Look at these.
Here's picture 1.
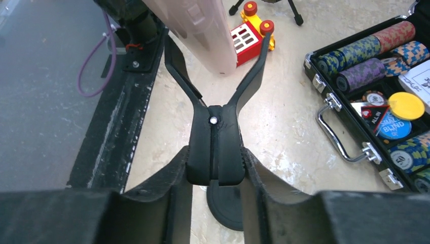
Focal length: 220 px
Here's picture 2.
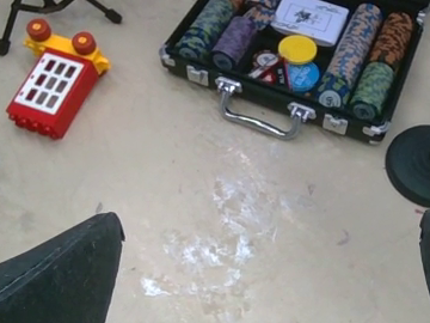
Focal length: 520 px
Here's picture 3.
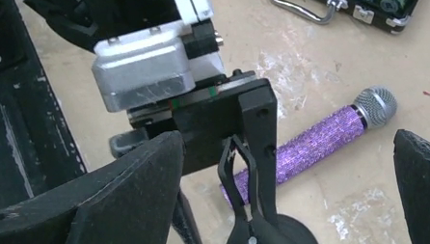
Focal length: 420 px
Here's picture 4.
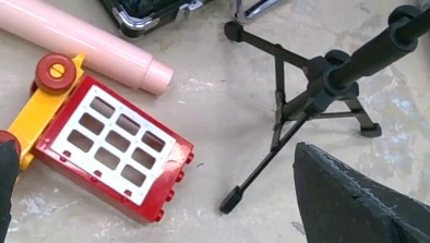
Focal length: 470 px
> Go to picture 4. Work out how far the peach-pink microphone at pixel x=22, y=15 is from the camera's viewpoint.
~33.8 centimeters
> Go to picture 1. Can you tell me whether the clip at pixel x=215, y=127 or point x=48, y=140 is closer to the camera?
the clip at pixel x=215, y=127
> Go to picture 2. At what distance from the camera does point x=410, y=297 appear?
~51.4 centimeters
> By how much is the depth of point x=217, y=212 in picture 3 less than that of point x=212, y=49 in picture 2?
15.9 centimeters
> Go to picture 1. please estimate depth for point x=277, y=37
~47.2 centimeters
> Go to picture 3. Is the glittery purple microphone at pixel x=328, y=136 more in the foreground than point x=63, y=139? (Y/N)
Y
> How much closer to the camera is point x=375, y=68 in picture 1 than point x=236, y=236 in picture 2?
20.5 centimeters
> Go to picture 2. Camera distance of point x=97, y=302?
~13.3 centimeters
